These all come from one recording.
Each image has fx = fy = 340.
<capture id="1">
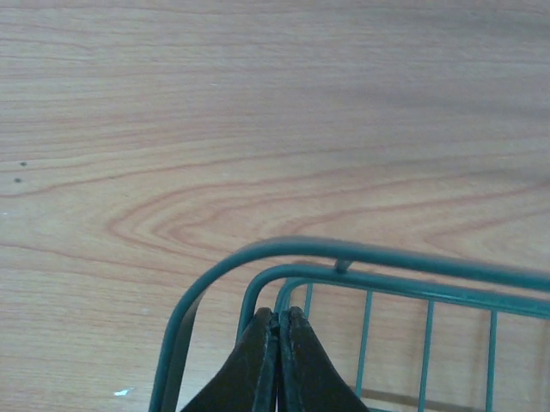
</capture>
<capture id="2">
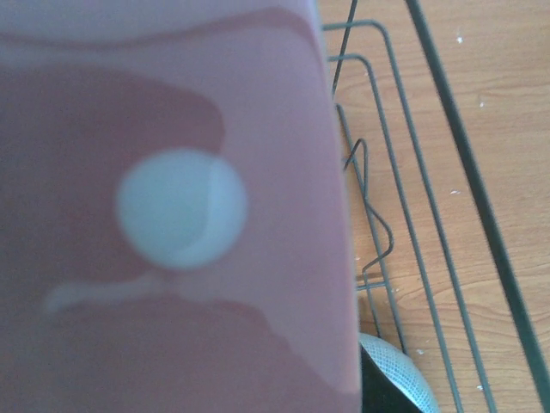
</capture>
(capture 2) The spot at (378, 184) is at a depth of 29.8 cm.
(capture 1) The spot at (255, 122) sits 18.0 cm from the camera.
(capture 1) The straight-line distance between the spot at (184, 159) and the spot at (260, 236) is 5.9 cm.
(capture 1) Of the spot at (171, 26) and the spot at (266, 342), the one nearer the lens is the spot at (266, 342).
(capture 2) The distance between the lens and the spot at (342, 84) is 33.0 cm.
